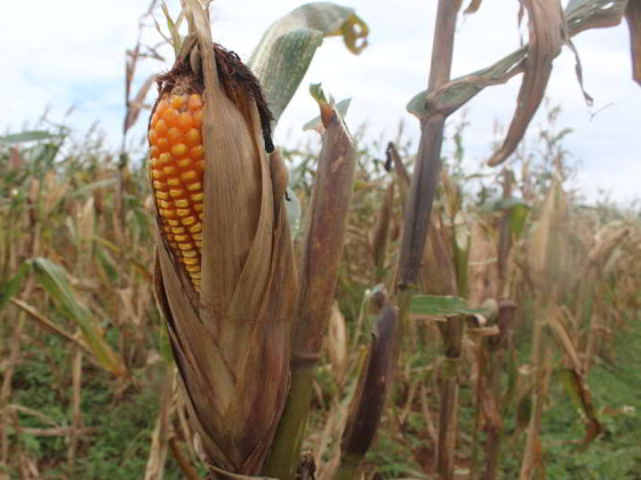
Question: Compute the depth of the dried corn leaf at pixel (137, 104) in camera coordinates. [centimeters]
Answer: Depth: 178.7 centimeters.

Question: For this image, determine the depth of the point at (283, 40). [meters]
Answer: Its depth is about 0.902 meters.

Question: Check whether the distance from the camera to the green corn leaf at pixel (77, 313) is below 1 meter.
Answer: no

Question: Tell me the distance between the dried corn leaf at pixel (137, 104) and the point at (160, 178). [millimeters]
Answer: I'd say 1062 millimeters.

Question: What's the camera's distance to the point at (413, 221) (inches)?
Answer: It's about 36.6 inches away.

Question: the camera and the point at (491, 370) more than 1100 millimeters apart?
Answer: yes

